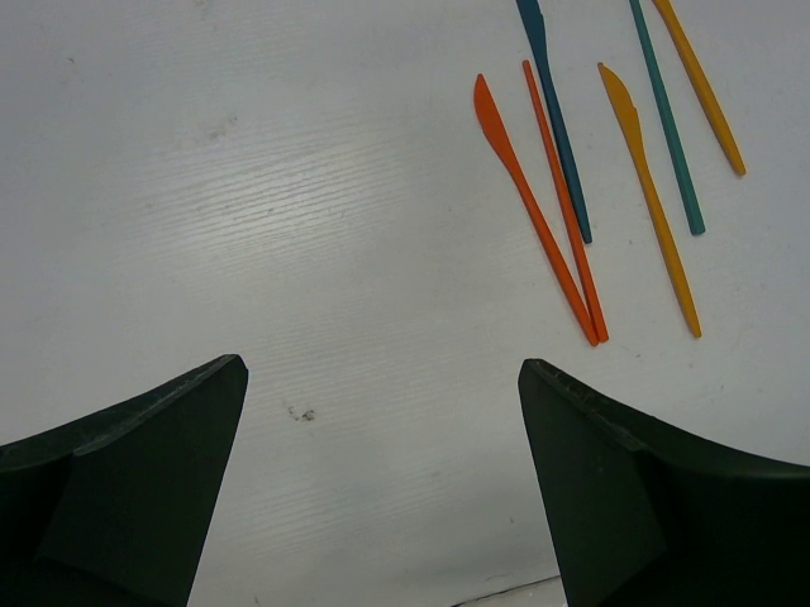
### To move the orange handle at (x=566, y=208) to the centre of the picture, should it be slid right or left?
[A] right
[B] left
B

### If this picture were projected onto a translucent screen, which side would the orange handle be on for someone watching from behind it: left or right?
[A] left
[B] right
A

